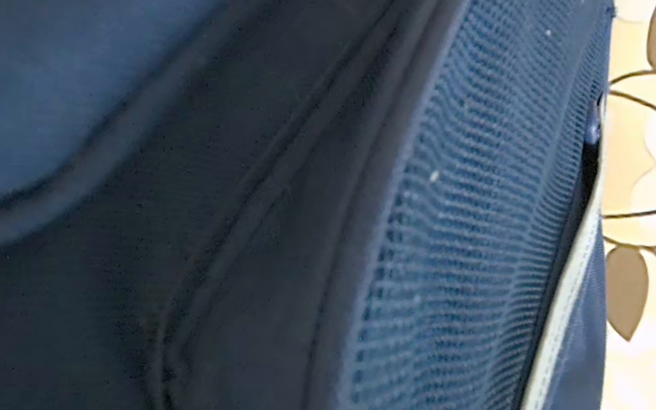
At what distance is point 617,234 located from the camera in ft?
2.113

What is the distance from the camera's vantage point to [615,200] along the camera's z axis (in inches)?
25.22

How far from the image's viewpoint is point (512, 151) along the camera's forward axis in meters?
0.109

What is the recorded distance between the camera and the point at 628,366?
65.0 cm

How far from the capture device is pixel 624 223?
63.8 cm

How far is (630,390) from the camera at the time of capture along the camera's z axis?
65.1 centimetres

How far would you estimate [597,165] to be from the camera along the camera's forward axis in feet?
0.590
